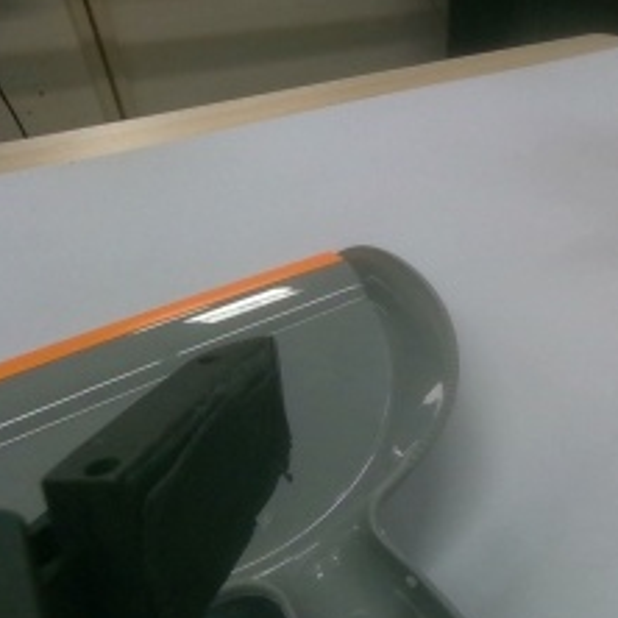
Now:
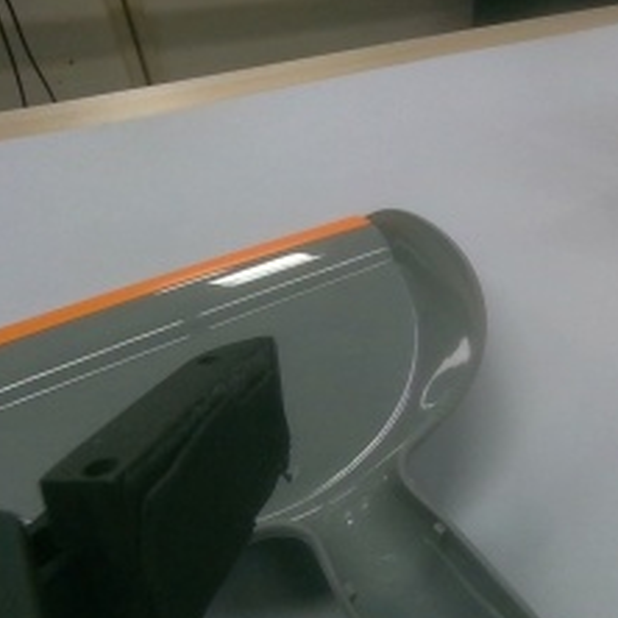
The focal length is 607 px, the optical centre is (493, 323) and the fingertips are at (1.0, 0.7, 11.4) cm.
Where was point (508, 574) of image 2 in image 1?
out of view
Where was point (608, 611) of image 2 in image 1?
out of view
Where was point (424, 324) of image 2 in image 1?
[398, 363]
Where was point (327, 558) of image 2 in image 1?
[295, 615]
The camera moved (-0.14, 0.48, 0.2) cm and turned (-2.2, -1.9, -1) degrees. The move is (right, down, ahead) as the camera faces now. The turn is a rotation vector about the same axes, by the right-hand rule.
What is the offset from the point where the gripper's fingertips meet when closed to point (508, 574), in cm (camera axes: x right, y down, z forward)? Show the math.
Same point in image 1: out of view, so can't triangulate
Depth by eye ≈ 16.3 cm
Right of the camera = (x − centre x) × depth / focal length = (508 − 493) × 16.3 / 607 = 0.4 cm
Down from the camera = (y − centre y) × depth / focal length = (574 − 323) × 16.3 / 607 = 6.7 cm
Offset = (right, down, depth) − fingertips = (0.4, 6.7, 16.3) − (1.0, 0.7, 11.4) = (-0.6, 6.0, 4.9) cm
Between the fingers? no
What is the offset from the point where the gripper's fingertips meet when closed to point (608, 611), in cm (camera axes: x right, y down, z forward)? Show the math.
Same point in image 1: out of view, so can't triangulate
Depth by eye ≈ 15.8 cm
Right of the camera = (x − centre x) × depth / focal length = (608 − 493) × 15.8 / 607 = 3.0 cm
Down from the camera = (y − centre y) × depth / focal length = (611 − 323) × 15.8 / 607 = 7.5 cm
Offset = (right, down, depth) − fingertips = (3.0, 7.5, 15.8) − (1.0, 0.7, 11.4) = (2.0, 6.8, 4.4) cm
Between the fingers? no
